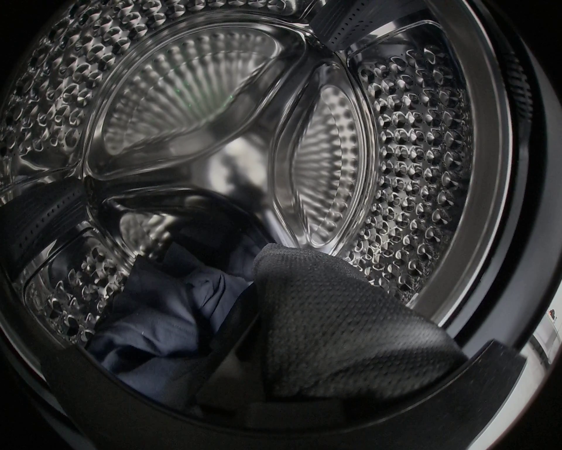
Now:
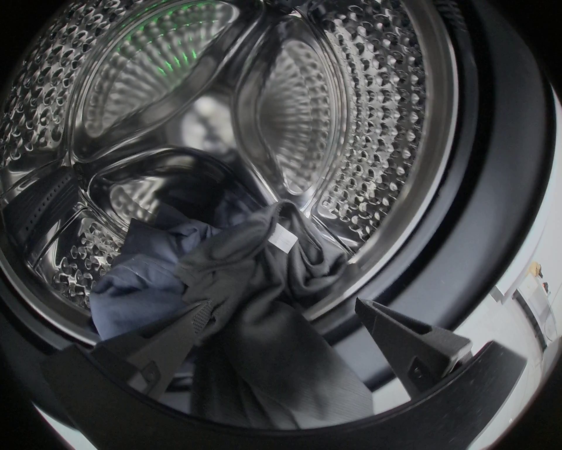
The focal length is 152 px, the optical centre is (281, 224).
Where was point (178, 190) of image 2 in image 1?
[191, 228]
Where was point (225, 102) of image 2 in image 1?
[259, 145]
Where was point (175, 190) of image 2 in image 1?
[188, 228]
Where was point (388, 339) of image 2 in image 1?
on the gripper
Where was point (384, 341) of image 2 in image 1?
on the gripper
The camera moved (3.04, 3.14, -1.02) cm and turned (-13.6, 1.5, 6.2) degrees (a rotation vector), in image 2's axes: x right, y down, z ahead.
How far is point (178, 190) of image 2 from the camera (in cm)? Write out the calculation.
In image 1: (191, 228)
Lens distortion: too large to triangulate
Depth by eye ≈ 24.7 cm
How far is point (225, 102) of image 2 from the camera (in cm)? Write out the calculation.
In image 1: (259, 145)
Lens distortion: too large to triangulate
Depth by eye ≈ 16.6 cm
